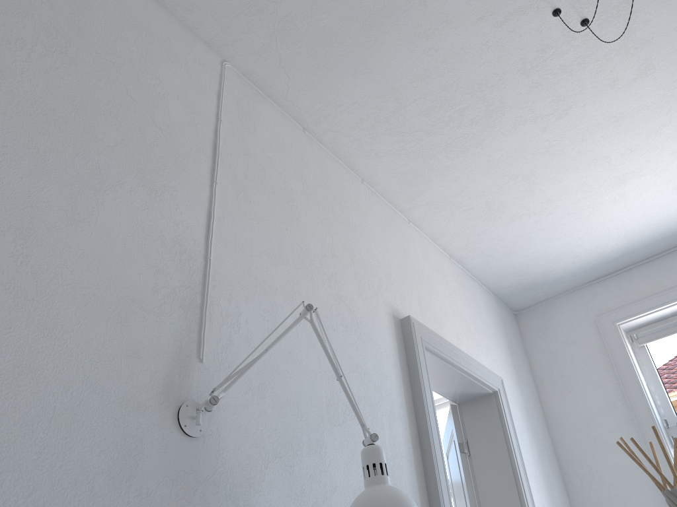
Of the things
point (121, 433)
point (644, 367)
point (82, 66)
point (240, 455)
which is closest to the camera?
point (121, 433)

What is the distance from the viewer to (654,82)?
2.63 meters

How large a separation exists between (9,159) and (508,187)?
7.99 feet

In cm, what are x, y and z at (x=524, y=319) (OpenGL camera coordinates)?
(131, -43, -413)

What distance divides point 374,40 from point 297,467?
1.65 metres

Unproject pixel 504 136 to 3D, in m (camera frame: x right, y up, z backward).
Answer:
(0.80, 0.59, -2.84)

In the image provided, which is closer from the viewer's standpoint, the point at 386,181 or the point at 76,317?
the point at 76,317

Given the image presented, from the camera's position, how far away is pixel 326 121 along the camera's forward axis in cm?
269

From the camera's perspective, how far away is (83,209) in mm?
1480

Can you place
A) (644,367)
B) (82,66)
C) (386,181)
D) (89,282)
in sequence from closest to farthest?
(89,282) → (82,66) → (386,181) → (644,367)

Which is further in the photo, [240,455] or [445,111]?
[445,111]

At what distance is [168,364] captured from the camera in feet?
4.87

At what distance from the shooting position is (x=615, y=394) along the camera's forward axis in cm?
353

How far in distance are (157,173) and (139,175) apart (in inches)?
2.8

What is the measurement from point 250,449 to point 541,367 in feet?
9.24

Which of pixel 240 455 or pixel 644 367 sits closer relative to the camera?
pixel 240 455

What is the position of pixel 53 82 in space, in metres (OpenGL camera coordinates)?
(-0.77, 0.48, -1.58)

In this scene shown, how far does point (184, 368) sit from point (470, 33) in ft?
5.70

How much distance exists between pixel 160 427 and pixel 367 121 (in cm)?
176

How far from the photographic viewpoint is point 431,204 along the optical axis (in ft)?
10.5

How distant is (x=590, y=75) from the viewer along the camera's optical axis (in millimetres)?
2579

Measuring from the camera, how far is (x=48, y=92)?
1.55m

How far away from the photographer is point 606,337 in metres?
3.68
